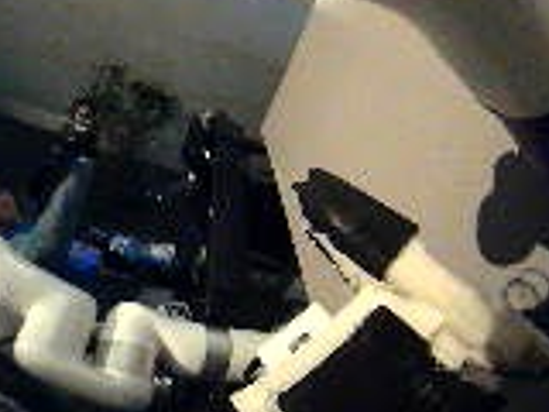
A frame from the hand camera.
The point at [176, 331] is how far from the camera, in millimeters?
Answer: ~395 millimeters
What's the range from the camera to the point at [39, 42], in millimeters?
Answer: ~1325 millimeters
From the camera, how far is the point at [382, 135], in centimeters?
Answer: ~34.0 centimeters
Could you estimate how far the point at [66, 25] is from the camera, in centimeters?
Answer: ~127.1 centimeters
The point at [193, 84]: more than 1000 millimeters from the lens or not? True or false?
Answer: true
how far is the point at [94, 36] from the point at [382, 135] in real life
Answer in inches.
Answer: ~85.8 inches
